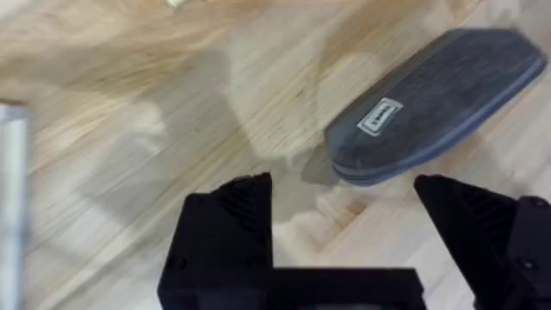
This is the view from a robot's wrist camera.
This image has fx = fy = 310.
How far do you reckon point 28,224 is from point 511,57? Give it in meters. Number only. 0.427
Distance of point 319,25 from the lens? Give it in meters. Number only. 0.297
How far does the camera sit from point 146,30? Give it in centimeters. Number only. 24.8
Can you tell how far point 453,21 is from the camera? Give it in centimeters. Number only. 35.0
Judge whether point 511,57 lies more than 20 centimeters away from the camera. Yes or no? Yes.
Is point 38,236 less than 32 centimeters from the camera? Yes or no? Yes.
